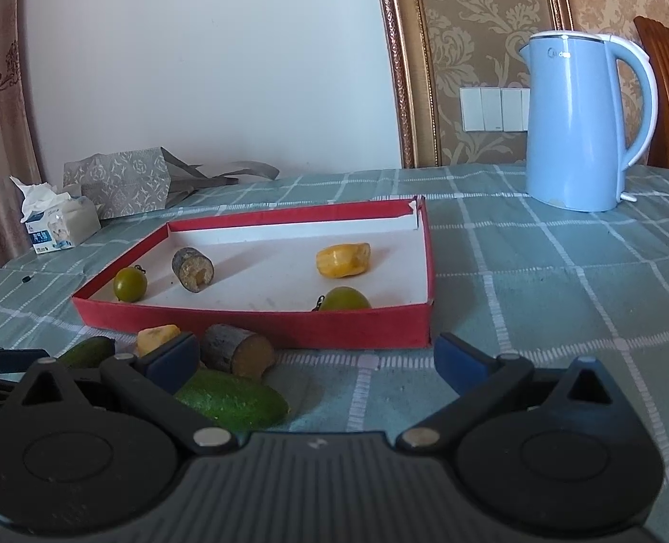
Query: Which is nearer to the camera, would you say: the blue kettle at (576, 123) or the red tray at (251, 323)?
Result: Going with the red tray.
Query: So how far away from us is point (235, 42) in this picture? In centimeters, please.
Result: Somewhere near 70.4 centimeters.
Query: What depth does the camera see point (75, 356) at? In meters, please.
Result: Estimated at 0.200 meters.
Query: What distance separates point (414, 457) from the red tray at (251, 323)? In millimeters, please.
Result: 184 millimeters
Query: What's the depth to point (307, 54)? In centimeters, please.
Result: Depth: 70.0 centimeters.
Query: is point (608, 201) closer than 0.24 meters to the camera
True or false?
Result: False.
